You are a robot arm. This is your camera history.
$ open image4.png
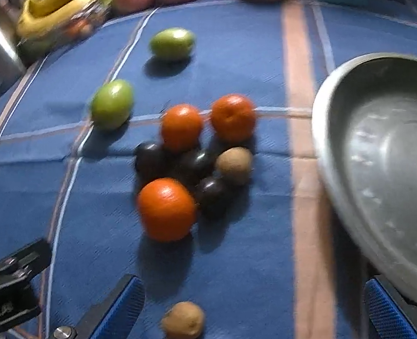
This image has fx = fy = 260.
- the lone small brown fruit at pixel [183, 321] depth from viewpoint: 13 centimeters
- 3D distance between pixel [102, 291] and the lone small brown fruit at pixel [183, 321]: 7 centimeters
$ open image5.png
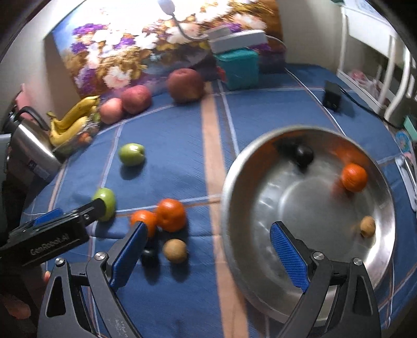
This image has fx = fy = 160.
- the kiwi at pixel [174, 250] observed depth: 14 centimeters
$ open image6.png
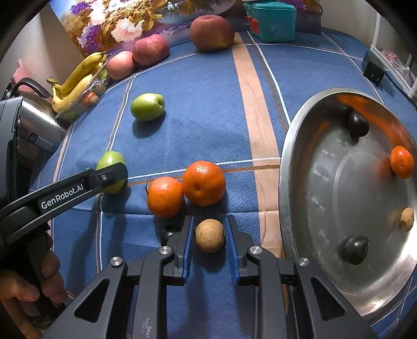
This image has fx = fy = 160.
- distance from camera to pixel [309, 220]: 11 centimeters
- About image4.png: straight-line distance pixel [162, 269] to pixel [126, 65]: 23 centimeters
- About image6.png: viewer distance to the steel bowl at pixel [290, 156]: 10 centimeters
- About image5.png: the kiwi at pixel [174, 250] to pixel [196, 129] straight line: 18 centimeters
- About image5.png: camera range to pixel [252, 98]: 27 centimeters
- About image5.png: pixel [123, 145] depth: 28 centimeters
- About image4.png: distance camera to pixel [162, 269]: 16 centimeters
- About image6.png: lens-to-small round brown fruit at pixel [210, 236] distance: 11 centimeters
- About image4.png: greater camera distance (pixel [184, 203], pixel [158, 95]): pixel [158, 95]
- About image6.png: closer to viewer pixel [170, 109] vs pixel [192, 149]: pixel [192, 149]
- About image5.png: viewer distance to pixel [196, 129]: 25 centimeters
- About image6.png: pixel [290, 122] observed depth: 14 centimeters
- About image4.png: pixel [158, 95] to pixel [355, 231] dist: 20 centimeters
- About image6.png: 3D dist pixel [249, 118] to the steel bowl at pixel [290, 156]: 7 centimeters
